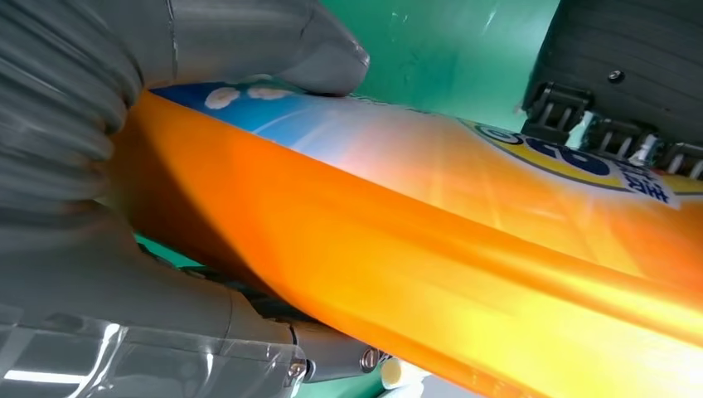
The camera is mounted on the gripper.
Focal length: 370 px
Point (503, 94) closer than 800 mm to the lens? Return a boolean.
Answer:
true
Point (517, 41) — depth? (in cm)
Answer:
~33.5 cm
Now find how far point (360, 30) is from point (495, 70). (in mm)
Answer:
~171 mm
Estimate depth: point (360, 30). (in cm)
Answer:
~22.1 cm
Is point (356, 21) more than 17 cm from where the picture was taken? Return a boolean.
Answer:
true
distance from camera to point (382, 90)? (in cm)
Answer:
~25.9 cm
